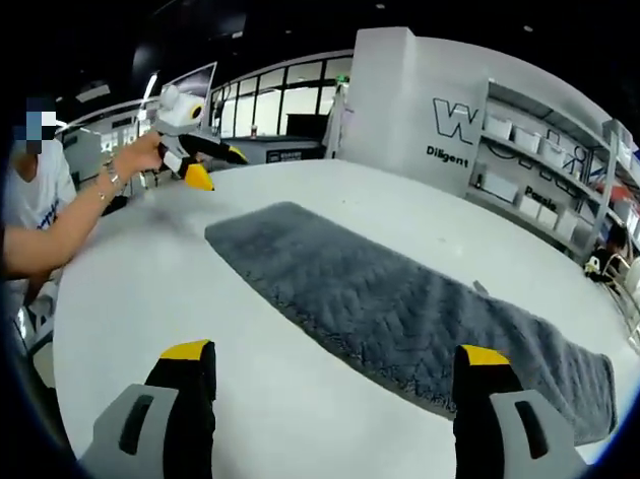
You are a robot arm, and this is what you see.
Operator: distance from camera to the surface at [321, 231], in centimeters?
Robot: ~32.2 cm
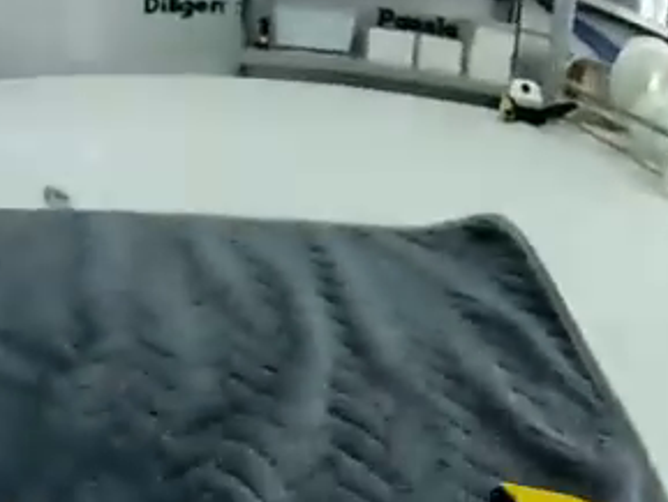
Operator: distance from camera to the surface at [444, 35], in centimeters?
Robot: ~256.3 cm
